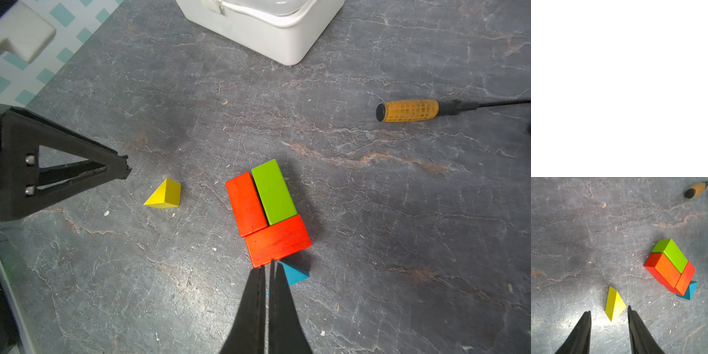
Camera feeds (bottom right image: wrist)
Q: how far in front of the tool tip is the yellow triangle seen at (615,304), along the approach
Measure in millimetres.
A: 42 mm
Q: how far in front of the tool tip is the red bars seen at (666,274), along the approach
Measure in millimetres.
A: 85 mm
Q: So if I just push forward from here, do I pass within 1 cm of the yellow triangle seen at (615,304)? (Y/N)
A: N
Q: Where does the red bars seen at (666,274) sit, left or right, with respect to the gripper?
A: right
